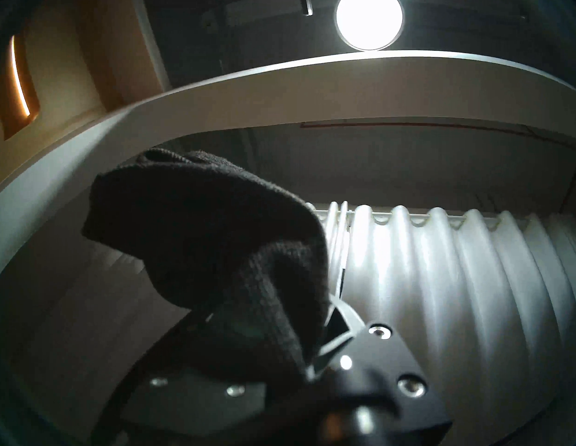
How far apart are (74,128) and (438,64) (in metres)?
1.935

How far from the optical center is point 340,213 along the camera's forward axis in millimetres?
1506

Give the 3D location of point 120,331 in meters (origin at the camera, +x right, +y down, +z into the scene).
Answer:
(-0.905, 0.593, 1.075)

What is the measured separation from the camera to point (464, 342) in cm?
81.4

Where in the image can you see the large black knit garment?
(211, 237)

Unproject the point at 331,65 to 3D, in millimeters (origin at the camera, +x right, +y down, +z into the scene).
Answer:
(151, -552, 732)

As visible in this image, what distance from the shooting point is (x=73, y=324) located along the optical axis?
3.758ft

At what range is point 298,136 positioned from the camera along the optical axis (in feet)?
11.805

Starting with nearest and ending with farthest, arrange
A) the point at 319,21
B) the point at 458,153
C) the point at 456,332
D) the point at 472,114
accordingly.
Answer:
the point at 472,114
the point at 456,332
the point at 319,21
the point at 458,153

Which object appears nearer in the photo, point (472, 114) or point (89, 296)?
point (472, 114)

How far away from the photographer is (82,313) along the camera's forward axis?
3.962 ft

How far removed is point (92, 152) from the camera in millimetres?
845

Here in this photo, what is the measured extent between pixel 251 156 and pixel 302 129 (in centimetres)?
99.2

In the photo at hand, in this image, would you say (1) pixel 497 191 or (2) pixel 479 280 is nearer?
(2) pixel 479 280

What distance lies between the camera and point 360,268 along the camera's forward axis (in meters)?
1.162

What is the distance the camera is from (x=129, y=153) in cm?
102.8

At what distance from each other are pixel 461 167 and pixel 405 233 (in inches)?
120.18

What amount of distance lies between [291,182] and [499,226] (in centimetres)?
334.6
